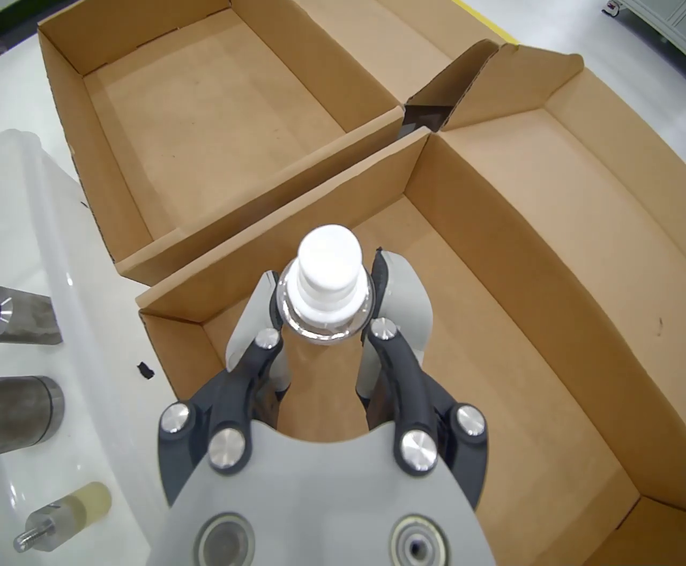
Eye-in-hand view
Report the depth value at pixel (x=222, y=415).
A. 6.4 centimeters
B. 4.1 centimeters
C. 9.9 centimeters
D. 2.7 centimeters
Answer:
A
Tell me the distance from the viewpoint to pixel (x=560, y=289).
A. 14.8 centimeters
B. 21.9 centimeters
Answer:
A
I'd like to know the distance between pixel (x=560, y=289) and pixel (x=566, y=162).
A. 7.2 centimeters
B. 24.1 centimeters
C. 13.2 centimeters
Answer:
C
Which one is less deep in the scene, pixel (x=443, y=210) or pixel (x=187, y=337)?
A. pixel (x=443, y=210)
B. pixel (x=187, y=337)
Answer:
B
Depth to pixel (x=566, y=162), please.
A. 9.3 centimeters
B. 20.3 centimeters
Answer:
B
